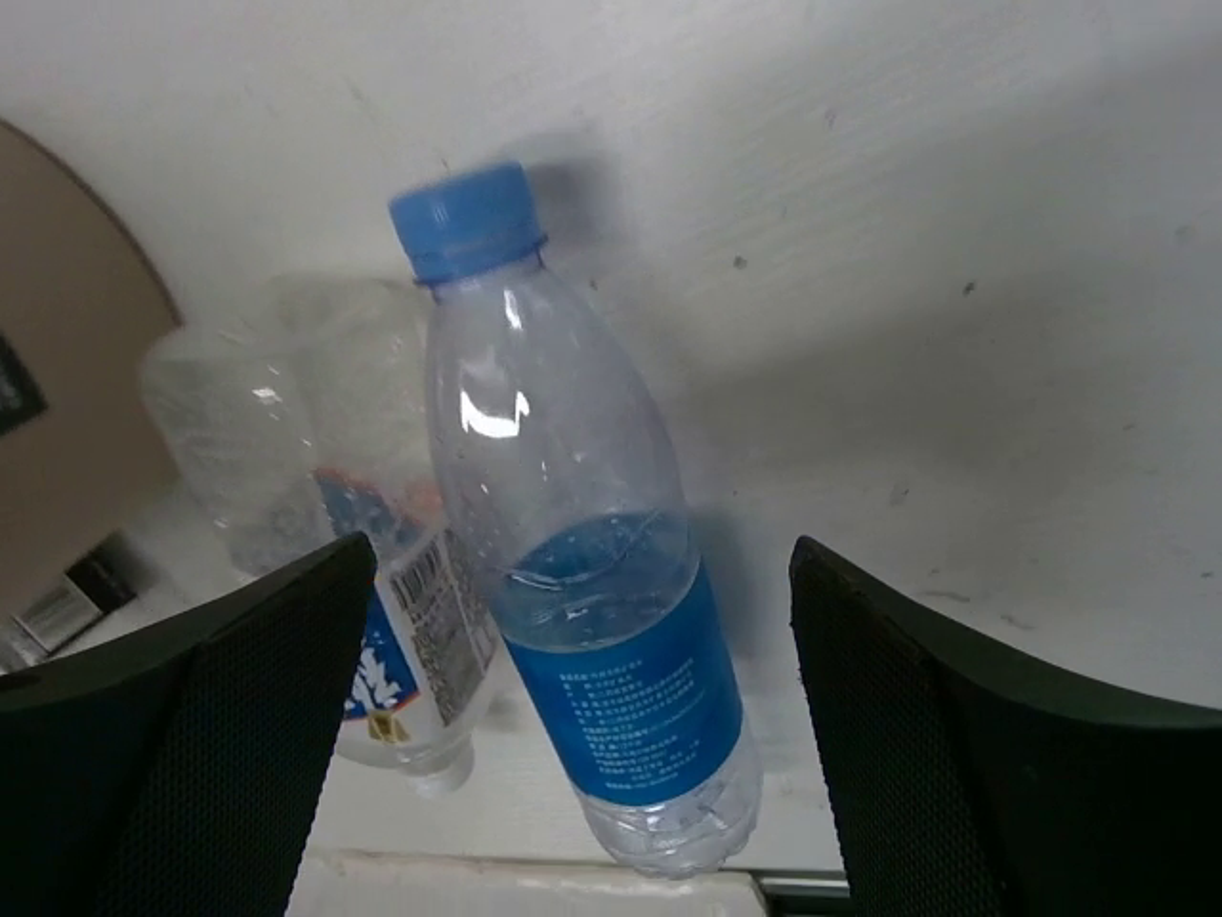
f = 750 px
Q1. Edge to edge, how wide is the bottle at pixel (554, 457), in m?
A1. 0.063

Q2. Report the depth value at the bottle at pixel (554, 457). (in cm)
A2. 19.6

